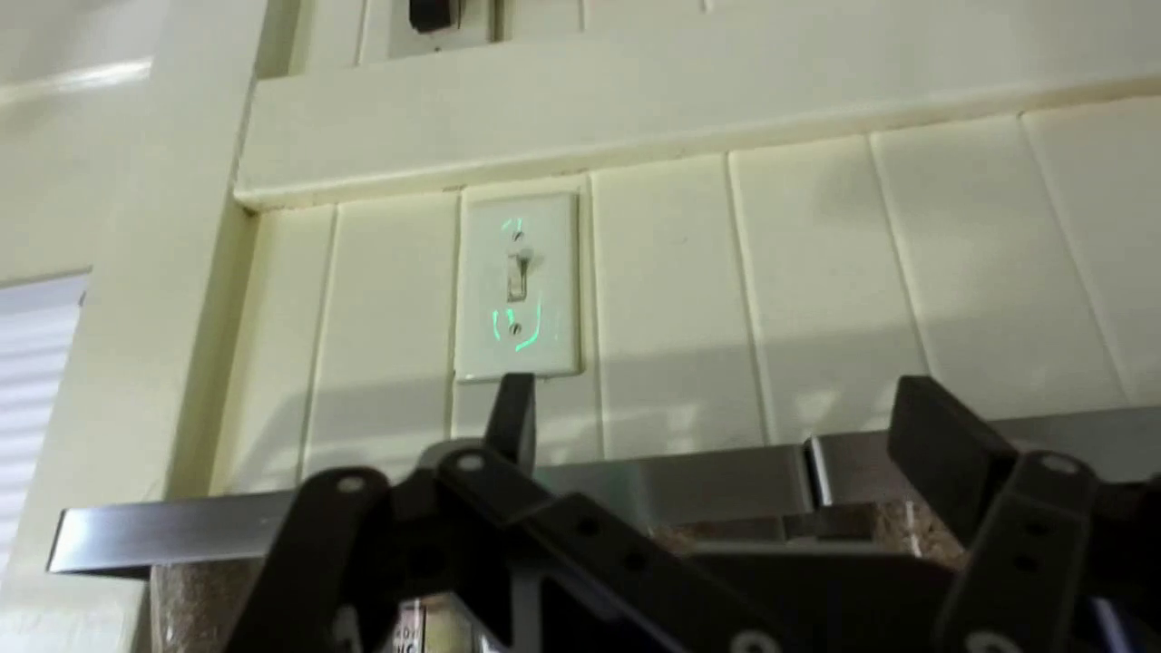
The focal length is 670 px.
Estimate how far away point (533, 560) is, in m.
0.091
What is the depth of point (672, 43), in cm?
42.1
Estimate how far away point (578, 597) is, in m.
0.085
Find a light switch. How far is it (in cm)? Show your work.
Position in the image: (518, 320)
Edges: (458, 288), (577, 286)
Span in the image = sqrt((577 - 458)^2 + (288 - 286)^2) = 119 px
Real span: about 7.0 cm
Depth = focal length * real span / span in the image = 670 * 7.0 / 119 = 39.4 cm
